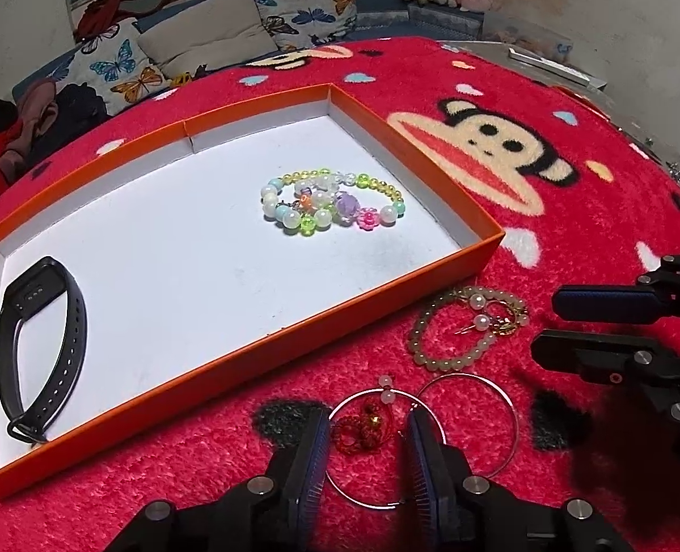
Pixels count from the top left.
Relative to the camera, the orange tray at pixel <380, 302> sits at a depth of 14 centimetres.
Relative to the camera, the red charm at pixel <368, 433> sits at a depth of 12 centimetres.
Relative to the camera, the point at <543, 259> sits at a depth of 18 centimetres.
